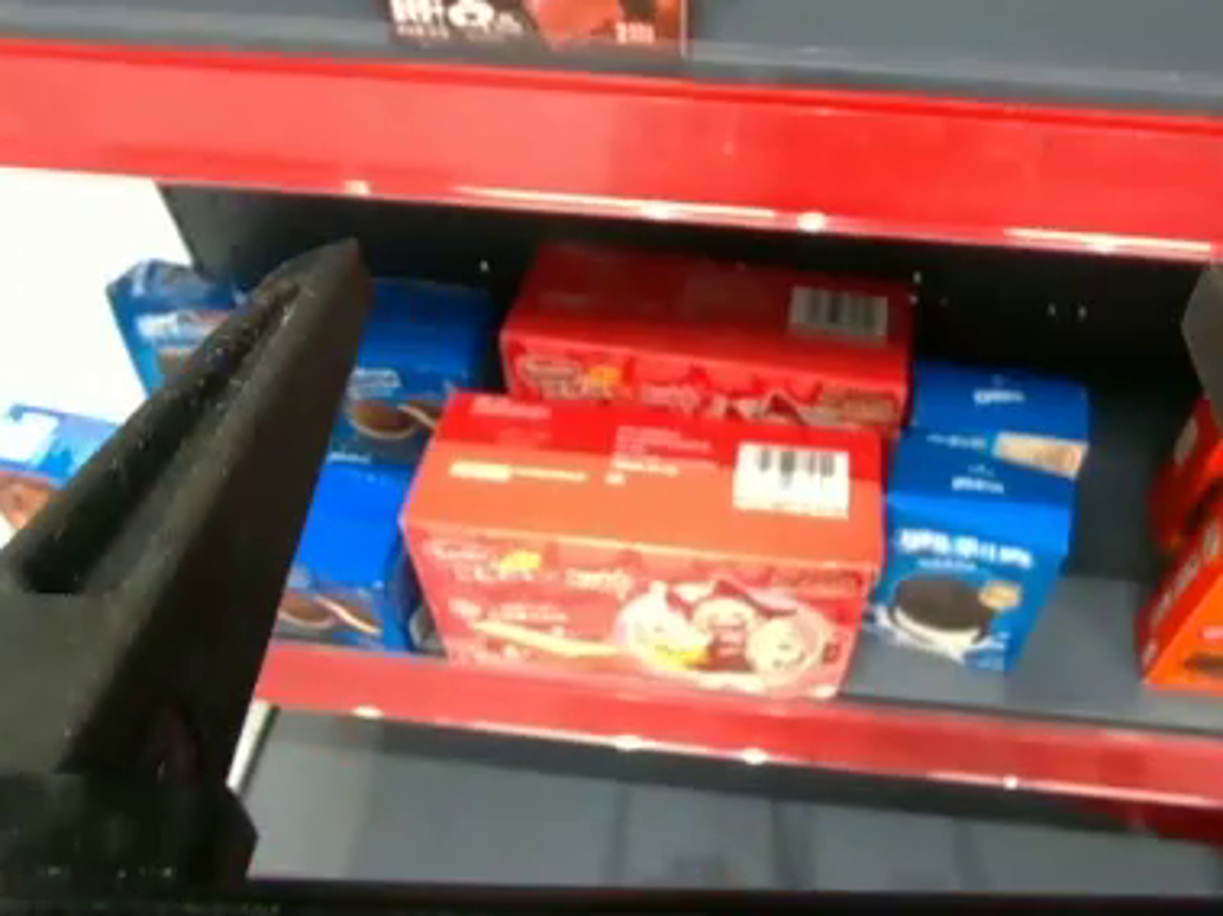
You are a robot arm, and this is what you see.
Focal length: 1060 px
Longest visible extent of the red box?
The span of the red box along its longest direction is 22.9 cm.
